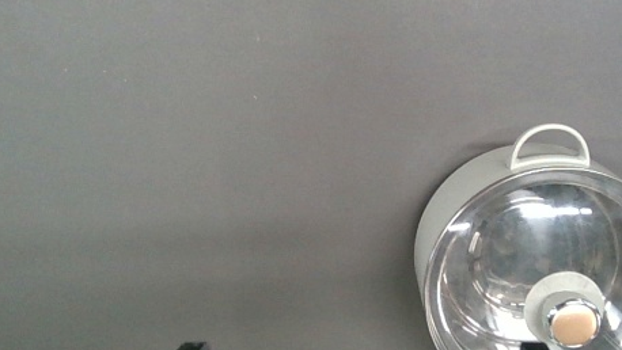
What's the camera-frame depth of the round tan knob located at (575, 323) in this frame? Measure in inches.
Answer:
16.7 inches
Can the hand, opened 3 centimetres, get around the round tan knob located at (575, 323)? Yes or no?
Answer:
no
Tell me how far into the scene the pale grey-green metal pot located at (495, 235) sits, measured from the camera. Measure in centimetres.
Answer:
58.1 centimetres
